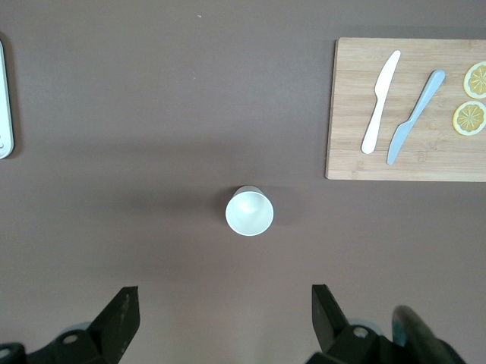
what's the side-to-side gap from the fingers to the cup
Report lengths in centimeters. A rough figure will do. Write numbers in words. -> two centimetres to the right
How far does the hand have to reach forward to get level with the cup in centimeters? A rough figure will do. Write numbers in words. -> thirty-eight centimetres
